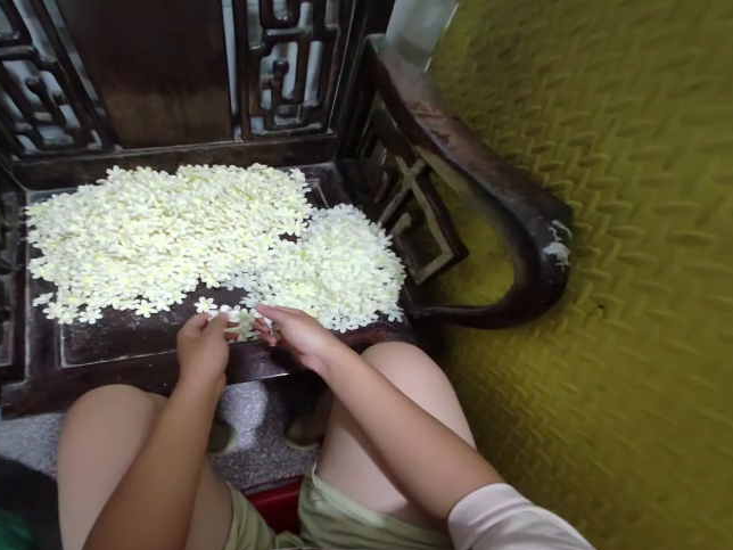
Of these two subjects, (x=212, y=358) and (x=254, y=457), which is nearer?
(x=212, y=358)

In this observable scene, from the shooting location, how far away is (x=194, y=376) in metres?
0.275

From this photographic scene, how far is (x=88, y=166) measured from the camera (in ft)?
1.809

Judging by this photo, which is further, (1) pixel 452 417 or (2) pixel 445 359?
(2) pixel 445 359

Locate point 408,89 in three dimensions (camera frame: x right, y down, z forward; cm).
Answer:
(3.8, -28.0, 50.0)

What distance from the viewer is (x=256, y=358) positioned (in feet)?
1.541

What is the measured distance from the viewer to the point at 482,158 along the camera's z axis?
44.2 cm

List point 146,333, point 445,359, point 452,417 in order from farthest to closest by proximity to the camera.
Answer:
1. point 445,359
2. point 146,333
3. point 452,417

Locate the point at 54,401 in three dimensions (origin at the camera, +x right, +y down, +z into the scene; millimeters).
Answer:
(-400, 213, 356)

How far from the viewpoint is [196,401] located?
0.263 meters

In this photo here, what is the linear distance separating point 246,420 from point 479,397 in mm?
484

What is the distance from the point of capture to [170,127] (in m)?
0.529

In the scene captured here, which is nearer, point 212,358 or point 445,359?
point 212,358

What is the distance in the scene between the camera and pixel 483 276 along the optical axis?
1.684 ft

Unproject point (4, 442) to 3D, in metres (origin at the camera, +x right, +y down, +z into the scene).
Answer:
(-0.748, 0.457, 0.526)

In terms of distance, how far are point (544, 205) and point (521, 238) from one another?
1.77 inches

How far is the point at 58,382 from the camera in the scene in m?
0.370

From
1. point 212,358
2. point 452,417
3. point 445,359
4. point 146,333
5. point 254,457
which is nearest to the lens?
point 212,358

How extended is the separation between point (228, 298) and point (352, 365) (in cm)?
27.0

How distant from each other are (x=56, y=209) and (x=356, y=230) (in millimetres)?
468

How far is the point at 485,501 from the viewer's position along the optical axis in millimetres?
272

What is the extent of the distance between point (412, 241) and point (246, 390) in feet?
1.786

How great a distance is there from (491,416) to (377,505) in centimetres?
23.0
